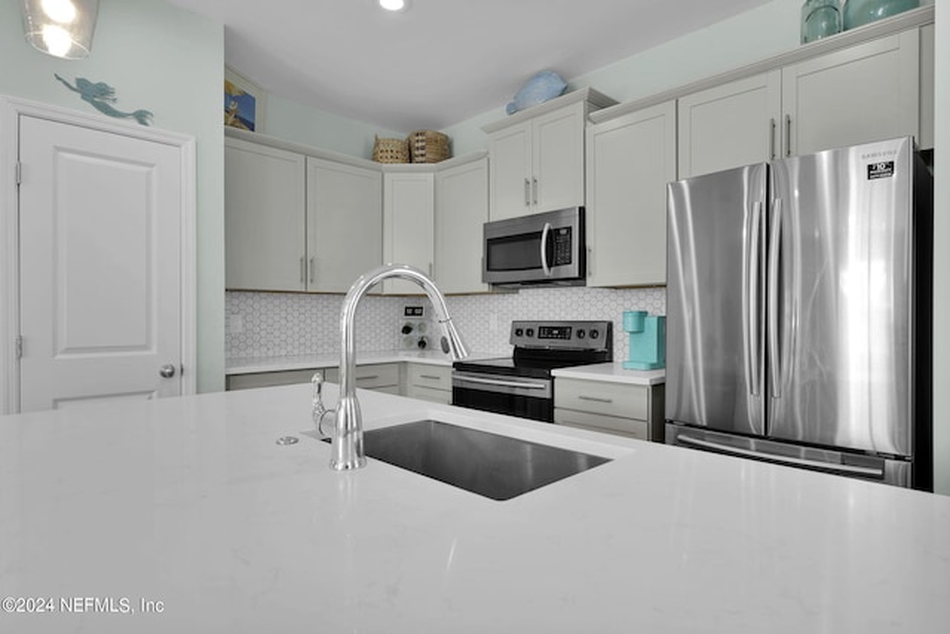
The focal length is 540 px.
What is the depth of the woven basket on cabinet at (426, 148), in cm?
414.5
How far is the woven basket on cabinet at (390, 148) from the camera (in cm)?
414.5
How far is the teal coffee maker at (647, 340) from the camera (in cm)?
276.4
